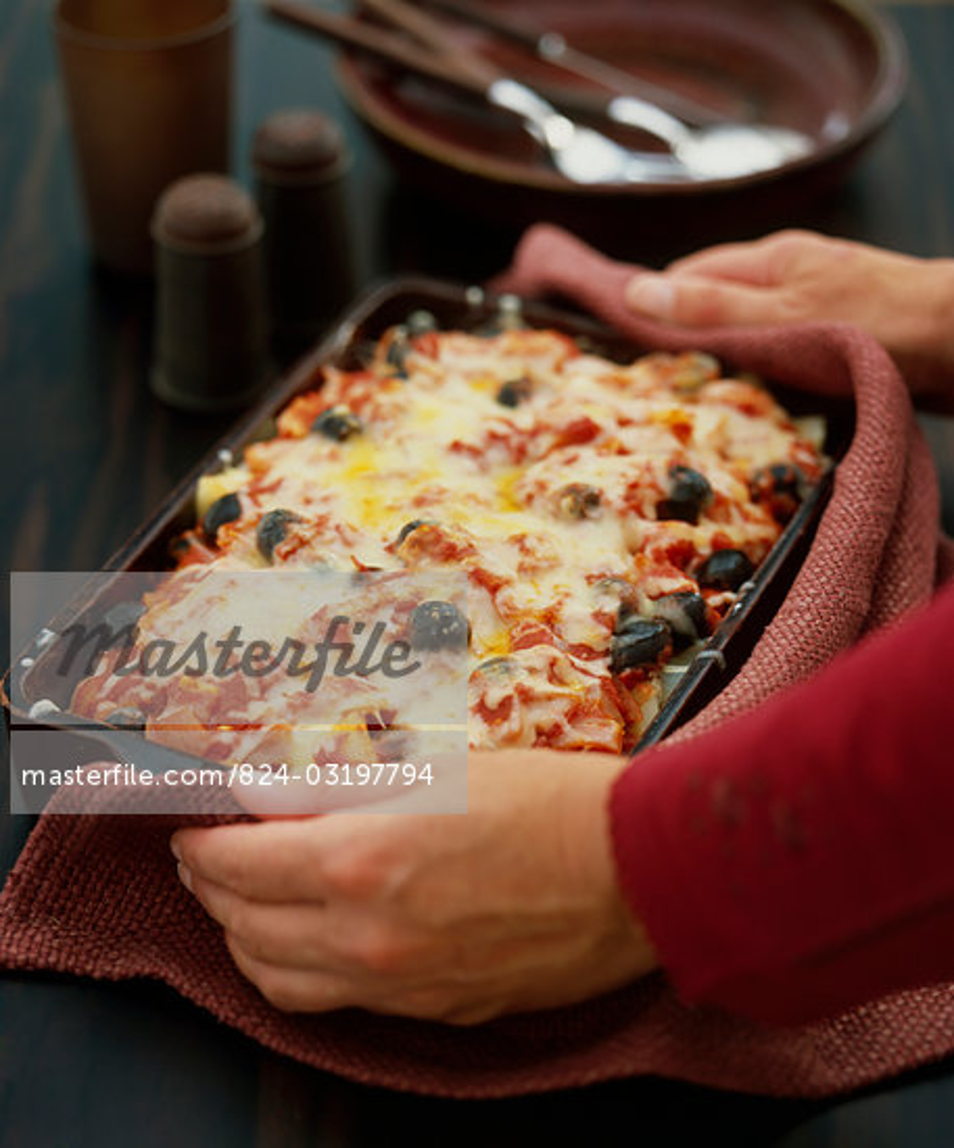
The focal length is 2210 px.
The scene depth at the spot at pixel [798, 833] is 47.3 centimeters.
The camera sees the wooden pepper shaker at [303, 224] at a depth of 75.4 centimeters.
The estimated depth of the spot at pixel [629, 575] from the camera is 59.1 centimeters.
